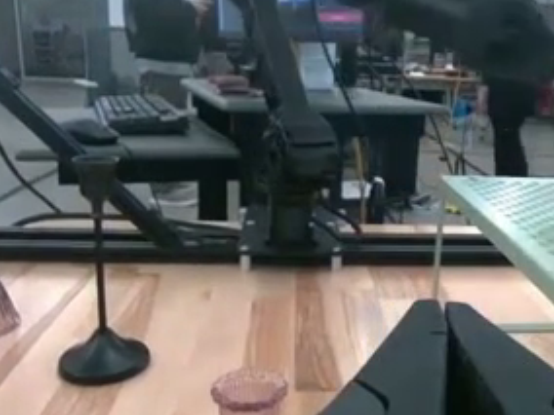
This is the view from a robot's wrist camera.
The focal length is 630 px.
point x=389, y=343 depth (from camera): 8.5 centimetres
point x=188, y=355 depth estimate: 55.4 centimetres
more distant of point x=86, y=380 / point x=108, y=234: point x=108, y=234
